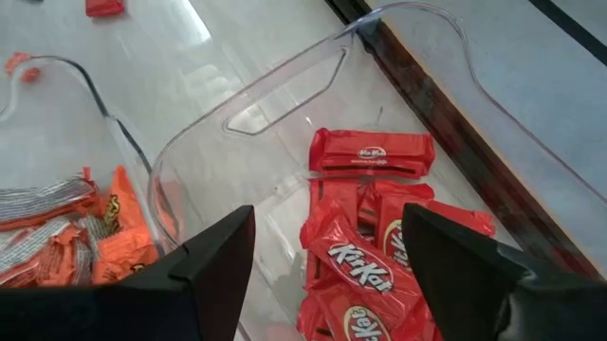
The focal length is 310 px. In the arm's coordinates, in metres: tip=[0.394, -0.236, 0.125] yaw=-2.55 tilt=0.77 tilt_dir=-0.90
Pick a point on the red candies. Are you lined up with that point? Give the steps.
Red candies: pixel (365, 151)
Spot straight below the gripper: (329, 254)
Gap right in the picture ≈ 0.026 m
Gap up in the picture ≈ 0.069 m
Picture right, in the arm's axes = (cos(yaw), sin(yaw)) = (cos(-2.55), sin(-2.55)) = (-0.830, -0.558)
Picture up, in the arm's axes = (-sin(yaw), cos(yaw)) = (0.558, -0.830)
Move = gap right × picture right + gap up × picture up = 0.026 × (-0.830, -0.558) + 0.069 × (0.558, -0.830) = (0.017, -0.072) m
New position = tip + move = (0.394, -0.236) + (0.017, -0.072) = (0.411, -0.308) m
Length of the move = √(0.017² + (-0.072)²) = 0.074 m
Lined up (within 0.02 m)? 0.074 ≥ 0.02, so no
